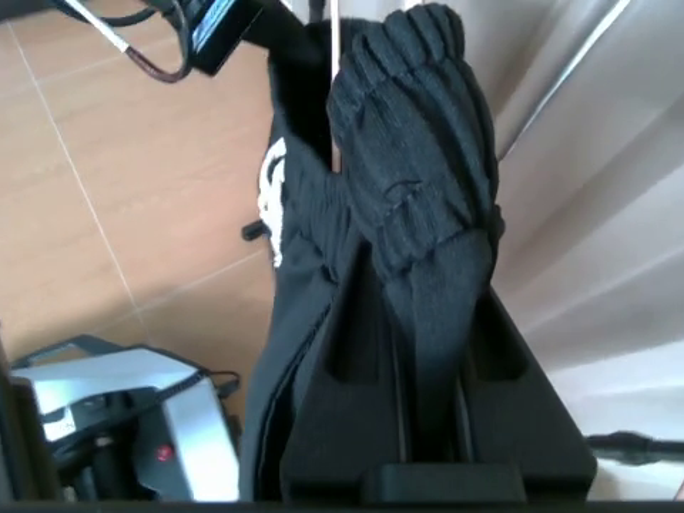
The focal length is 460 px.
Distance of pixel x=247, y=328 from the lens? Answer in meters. About 1.286 meters
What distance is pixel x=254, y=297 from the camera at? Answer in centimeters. About 131.7 centimeters
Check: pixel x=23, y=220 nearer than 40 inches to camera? No
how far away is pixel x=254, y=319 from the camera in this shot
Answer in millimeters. About 1297 millimeters
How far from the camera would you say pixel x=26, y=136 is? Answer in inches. About 53.9 inches
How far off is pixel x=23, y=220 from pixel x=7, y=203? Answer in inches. About 2.6 inches
